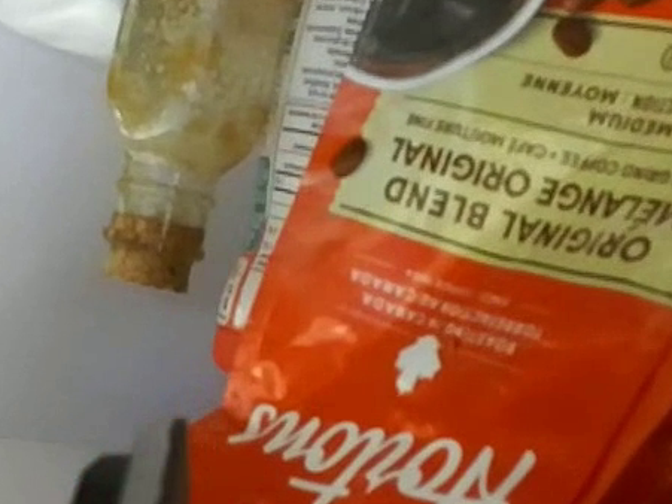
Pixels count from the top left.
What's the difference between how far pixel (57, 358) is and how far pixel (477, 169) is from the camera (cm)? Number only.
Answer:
21.9
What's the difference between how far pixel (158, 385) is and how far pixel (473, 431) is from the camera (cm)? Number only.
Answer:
26.6
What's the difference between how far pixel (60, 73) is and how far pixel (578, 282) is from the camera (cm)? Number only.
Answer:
22.9
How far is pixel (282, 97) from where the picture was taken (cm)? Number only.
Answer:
34.3
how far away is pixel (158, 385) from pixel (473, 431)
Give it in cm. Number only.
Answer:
28.6
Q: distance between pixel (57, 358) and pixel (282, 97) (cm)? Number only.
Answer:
16.5
